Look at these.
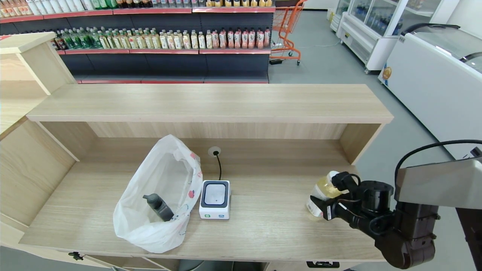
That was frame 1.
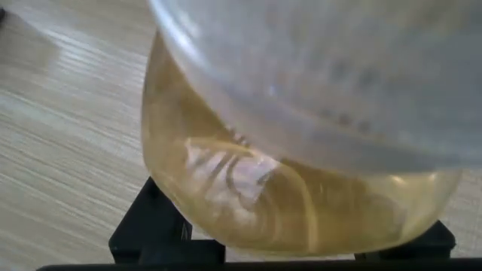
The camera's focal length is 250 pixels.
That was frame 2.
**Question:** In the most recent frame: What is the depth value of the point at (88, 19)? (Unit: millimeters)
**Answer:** 238 mm

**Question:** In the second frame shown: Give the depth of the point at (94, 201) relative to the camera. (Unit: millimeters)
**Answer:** 195 mm

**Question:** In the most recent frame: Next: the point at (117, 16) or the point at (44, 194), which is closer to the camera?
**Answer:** the point at (44, 194)

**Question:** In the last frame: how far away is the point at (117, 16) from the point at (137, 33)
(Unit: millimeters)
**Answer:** 30 mm

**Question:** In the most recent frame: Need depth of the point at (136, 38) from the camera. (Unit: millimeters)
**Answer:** 227 mm

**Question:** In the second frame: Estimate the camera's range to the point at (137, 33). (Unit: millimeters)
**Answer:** 228 mm

